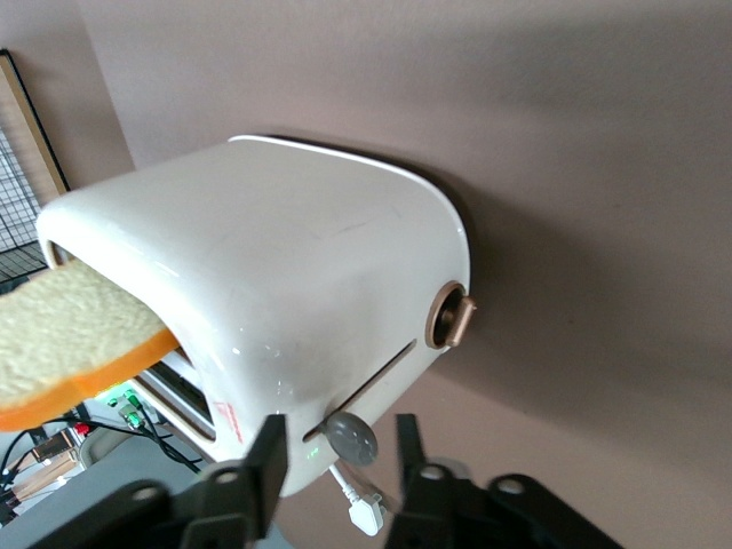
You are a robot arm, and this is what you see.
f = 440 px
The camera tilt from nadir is 49 degrees.
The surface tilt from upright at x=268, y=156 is 1 degree.
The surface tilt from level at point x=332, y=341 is 86 degrees.
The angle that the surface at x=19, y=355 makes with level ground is 81 degrees.
